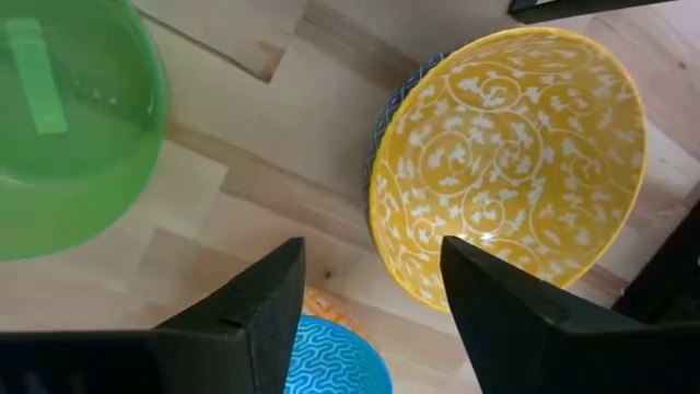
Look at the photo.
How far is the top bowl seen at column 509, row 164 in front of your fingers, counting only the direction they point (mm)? 87 mm
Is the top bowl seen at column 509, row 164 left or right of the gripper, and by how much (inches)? Right: 3 in
